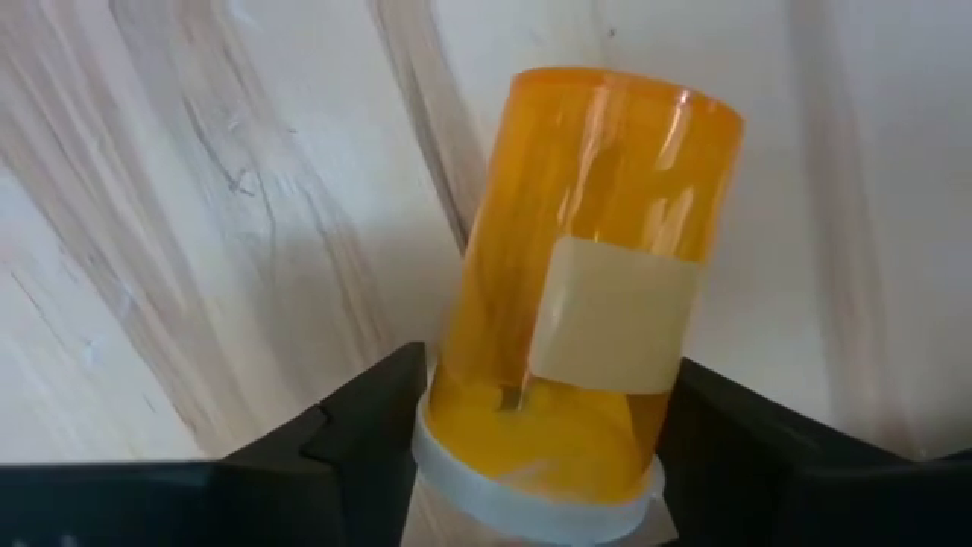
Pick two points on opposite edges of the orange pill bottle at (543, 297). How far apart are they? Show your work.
True size ≈ 3.8 cm
Opposite edges: (463, 279), (683, 329)
Apparent size = √((683 - 463)² + (329 - 279)²) = 226 px
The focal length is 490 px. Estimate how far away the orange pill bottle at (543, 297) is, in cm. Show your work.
Distance from the camera = focal length · true size / apparent size = 490 · 3.8 / 226 = 8.2 cm
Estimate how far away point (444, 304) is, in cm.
11.6
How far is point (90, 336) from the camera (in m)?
0.115
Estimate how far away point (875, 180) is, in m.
0.113
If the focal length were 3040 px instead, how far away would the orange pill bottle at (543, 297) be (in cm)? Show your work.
Distance from the camera = focal length · true size / apparent size = 3040 · 3.8 / 226 = 51.1 cm
